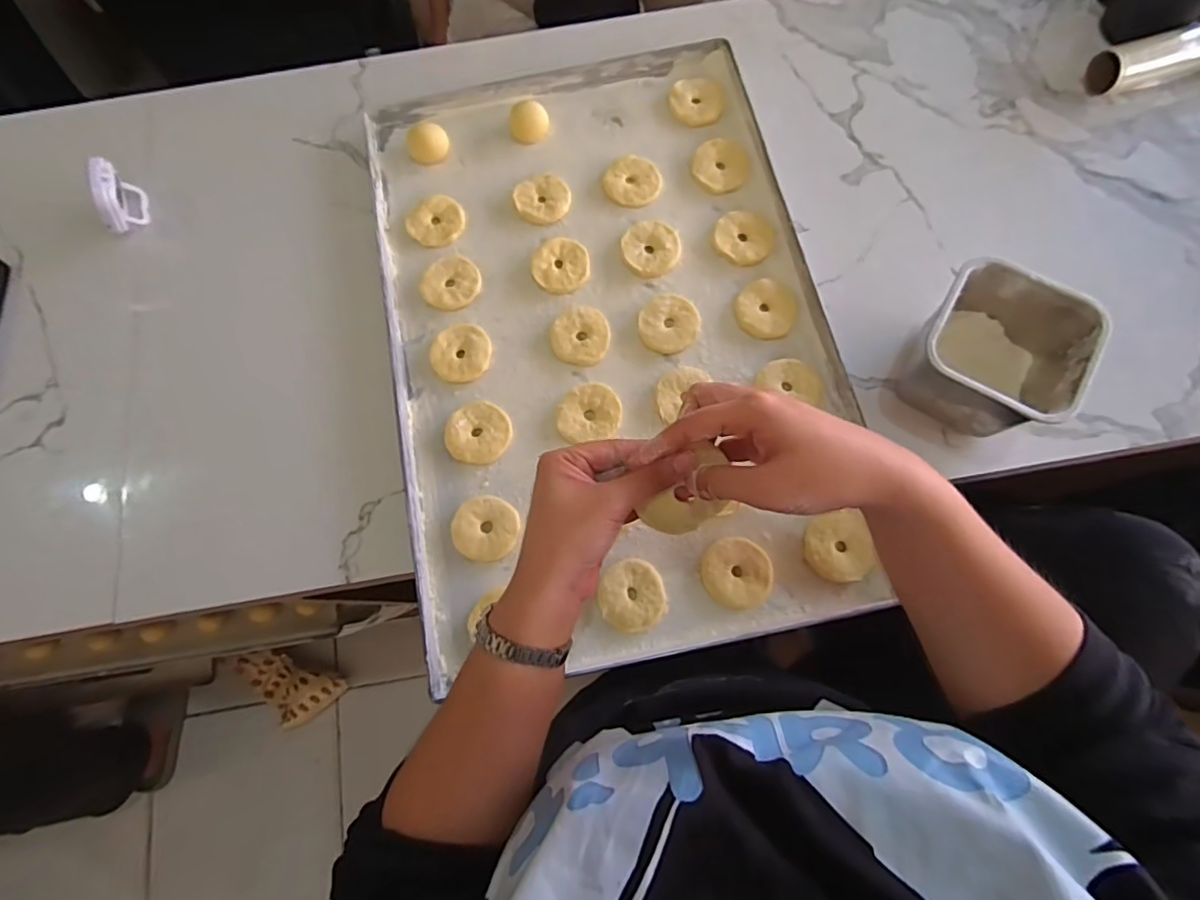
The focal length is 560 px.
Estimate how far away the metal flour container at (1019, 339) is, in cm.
48.7
